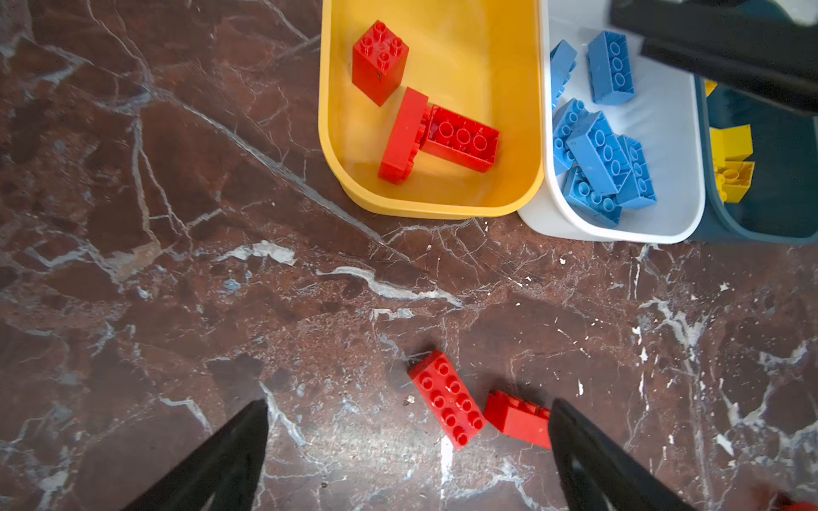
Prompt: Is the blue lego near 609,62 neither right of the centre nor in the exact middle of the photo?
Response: No.

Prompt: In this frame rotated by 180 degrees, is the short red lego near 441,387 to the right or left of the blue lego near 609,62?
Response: Right.

